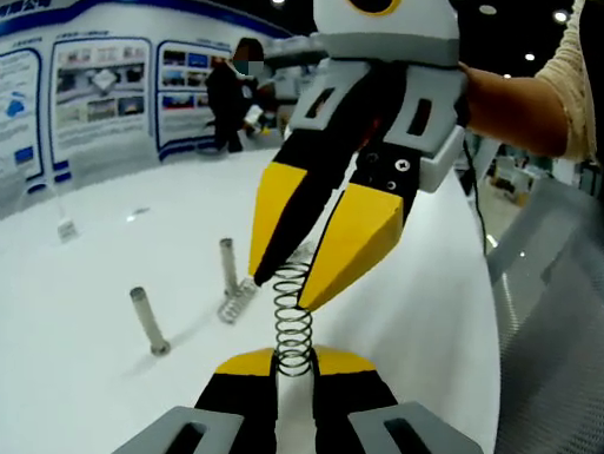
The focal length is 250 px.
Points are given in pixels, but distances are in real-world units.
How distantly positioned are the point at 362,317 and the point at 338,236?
0.154m

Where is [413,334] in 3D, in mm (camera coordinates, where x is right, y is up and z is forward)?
(97, -91, 185)

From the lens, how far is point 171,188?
609 mm

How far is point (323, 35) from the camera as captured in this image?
0.357 ft

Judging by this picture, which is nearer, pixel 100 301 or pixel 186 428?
pixel 186 428

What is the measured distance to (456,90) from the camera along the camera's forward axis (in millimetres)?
86

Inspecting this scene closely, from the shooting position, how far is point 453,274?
26.9 centimetres

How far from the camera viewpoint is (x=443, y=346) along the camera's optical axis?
6.64 inches

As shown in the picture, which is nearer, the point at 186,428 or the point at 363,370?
the point at 186,428

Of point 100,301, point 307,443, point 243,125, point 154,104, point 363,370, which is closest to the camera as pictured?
point 363,370

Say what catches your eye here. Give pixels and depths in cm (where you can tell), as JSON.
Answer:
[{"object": "spring", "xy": [292, 322]}, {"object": "bare pin", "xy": [148, 322], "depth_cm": 13.9}]

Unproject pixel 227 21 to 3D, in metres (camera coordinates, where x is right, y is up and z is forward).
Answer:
(-0.804, 2.364, 2.061)

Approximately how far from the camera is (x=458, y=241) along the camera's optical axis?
358mm

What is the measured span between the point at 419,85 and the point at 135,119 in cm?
230.3

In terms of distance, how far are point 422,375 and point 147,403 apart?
192 millimetres

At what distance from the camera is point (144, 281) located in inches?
9.14

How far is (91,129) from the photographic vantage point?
4.343 ft

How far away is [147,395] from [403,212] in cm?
18.3
